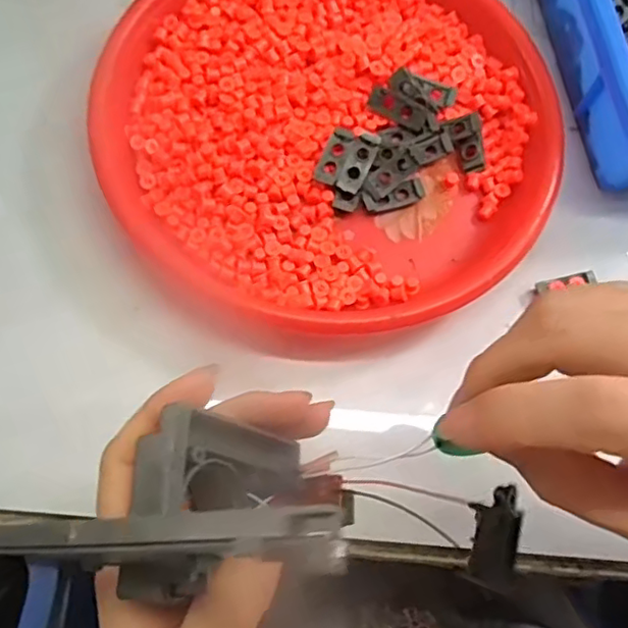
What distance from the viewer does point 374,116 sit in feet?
1.235

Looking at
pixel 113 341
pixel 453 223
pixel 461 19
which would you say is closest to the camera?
pixel 113 341

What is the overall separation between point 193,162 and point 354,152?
0.300 ft

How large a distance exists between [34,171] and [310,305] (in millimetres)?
178

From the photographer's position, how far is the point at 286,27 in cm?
38.5

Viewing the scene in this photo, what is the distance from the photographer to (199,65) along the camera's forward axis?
368mm

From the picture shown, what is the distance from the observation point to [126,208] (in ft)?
1.037

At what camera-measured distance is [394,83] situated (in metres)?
0.375

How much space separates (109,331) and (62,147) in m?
0.119

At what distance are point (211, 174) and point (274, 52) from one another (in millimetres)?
91

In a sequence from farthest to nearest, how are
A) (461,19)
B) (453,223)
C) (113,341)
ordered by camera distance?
(461,19) > (453,223) > (113,341)

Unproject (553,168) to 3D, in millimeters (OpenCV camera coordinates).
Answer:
(133, -81, 357)

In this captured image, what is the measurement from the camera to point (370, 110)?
0.377 meters

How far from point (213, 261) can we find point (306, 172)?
76mm

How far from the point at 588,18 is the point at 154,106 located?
0.831 feet

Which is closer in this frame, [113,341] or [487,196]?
[113,341]

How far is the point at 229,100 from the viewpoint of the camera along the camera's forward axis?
362 mm

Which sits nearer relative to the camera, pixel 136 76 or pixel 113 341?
pixel 113 341

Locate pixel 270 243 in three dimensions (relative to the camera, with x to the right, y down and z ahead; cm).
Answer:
(-2.4, -3.8, 34.0)

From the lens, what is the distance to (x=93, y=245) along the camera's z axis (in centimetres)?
34.1

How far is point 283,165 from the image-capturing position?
357 mm

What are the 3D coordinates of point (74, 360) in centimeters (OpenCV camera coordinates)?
(-12.7, 2.5, 32.0)
